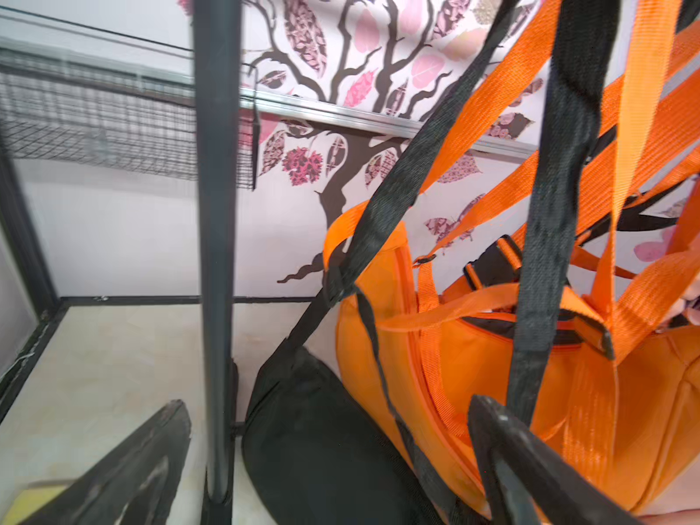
How does the arm need to move the fingertips, in the gripper frame, to reach the rack post at [207, 55]? A rough figure will do.
left by 5 centimeters, up by 10 centimeters, forward by 8 centimeters
